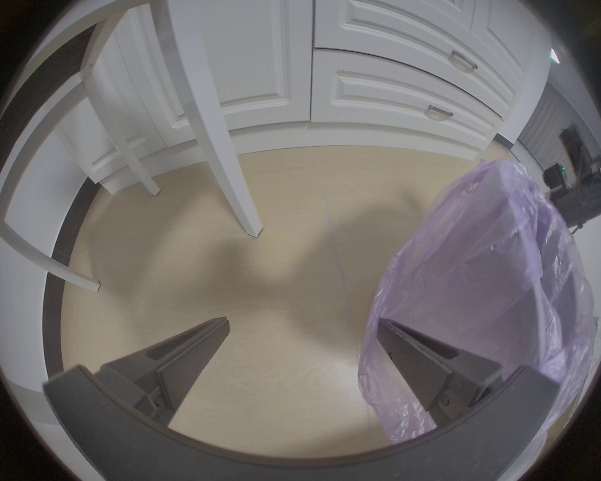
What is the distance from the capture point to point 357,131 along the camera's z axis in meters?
0.403

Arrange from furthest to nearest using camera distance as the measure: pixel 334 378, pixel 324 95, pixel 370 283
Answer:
pixel 324 95, pixel 370 283, pixel 334 378

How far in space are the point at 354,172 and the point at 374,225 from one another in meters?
0.166

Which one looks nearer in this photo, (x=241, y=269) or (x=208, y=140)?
(x=208, y=140)

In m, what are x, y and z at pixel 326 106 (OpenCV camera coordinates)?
(0.065, -0.330, 0.326)

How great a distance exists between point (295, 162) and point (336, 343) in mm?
417

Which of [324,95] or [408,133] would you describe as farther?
[408,133]

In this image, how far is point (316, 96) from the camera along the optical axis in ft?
0.992

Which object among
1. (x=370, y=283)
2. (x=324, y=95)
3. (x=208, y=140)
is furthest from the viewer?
(x=324, y=95)

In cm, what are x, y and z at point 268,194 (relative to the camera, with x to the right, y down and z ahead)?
(-7.2, -10.6, 35.9)

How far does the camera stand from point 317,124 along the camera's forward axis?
1.241 ft

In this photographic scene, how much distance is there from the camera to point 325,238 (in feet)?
1.009

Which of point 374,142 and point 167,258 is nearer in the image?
point 167,258

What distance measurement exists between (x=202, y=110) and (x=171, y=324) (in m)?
0.335

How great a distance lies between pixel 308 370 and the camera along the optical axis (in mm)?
206

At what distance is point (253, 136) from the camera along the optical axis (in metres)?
0.385

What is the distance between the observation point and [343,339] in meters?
0.227

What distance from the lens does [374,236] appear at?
309 millimetres

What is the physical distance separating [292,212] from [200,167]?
0.337 m

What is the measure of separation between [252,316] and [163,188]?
0.458 m

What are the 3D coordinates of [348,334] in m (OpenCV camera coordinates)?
(0.077, 0.150, 0.230)

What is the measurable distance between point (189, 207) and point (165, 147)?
20.8 cm

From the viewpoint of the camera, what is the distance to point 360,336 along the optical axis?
0.229 meters
